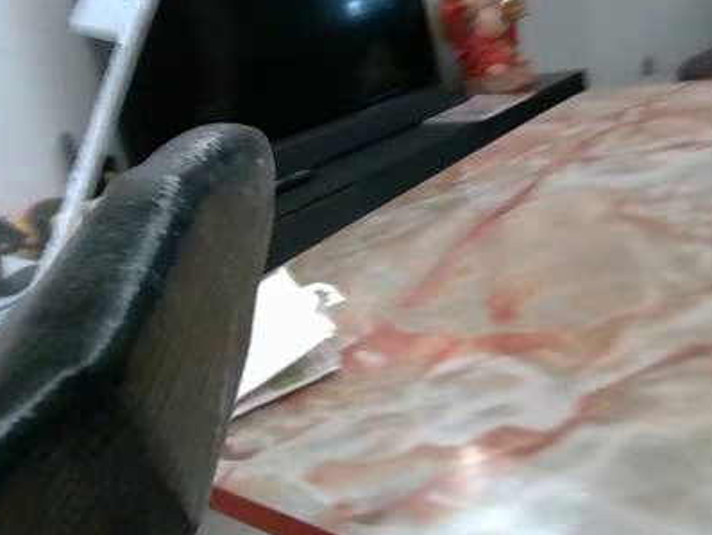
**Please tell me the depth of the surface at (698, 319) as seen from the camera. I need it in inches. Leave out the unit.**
14.8

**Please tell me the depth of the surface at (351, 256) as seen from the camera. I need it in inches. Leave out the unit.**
23.9

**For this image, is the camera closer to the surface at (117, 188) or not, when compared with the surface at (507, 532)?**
Yes

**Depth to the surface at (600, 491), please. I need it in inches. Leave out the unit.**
11.1

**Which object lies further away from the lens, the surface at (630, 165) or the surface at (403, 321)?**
surface at (630, 165)

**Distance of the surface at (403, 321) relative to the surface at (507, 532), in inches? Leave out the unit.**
8.0

